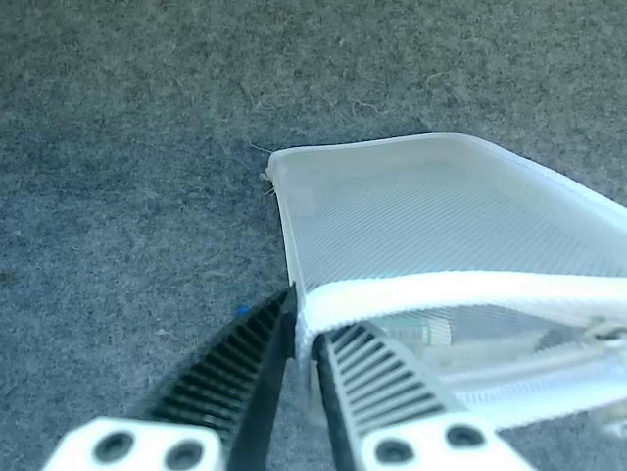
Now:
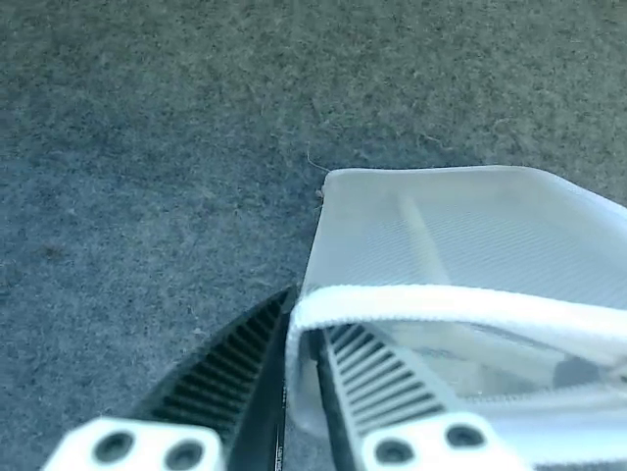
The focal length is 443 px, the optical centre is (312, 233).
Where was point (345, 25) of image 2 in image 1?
[264, 3]
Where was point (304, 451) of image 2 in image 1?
[284, 433]
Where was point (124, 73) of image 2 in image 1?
[50, 86]
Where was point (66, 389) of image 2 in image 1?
[40, 408]
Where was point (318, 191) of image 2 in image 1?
[262, 175]
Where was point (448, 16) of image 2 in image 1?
out of view
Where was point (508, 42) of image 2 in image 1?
out of view
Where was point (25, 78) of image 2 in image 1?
out of view
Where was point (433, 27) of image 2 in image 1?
out of view
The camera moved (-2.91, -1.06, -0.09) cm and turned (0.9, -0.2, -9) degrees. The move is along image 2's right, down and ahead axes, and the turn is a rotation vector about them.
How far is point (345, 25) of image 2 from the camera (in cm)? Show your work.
Same point in image 1: (264, 3)
Lens distortion: small
Without the rotation = (264, 3) rotated by (-0.9, 0.2, 9) degrees = (302, 7)
Shift in x = 302 - 345 = -43 px
Pixels from centre = 302 - 312 = -10 px
Depth = (focal length * move right - pixels from centre * move ahead) / shift = (443 * (-2.91) - (-10) * (-0.09)) / (-43) = (-1289.13 - 0.9) / (-43) = -1290.03 / (-43) = 30.0 cm
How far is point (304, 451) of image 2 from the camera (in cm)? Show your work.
Same point in image 1: (284, 433)
Lens distortion: small
Without the rotation = (284, 433) rotated by (-0.9, 0.2, 9) degrees = (254, 435)
Shift in x = 254 - 304 = -50 px
Pixels from centre = 254 - 312 = -58 px
Depth = (focal length * move right - pixels from centre * move ahead) / shift = (443 * (-2.91) - (-58) * (-0.09)) / (-50) = (-1289.13 - 5.22) / (-50) = -1294.35 / (-50) = 25.9 cm
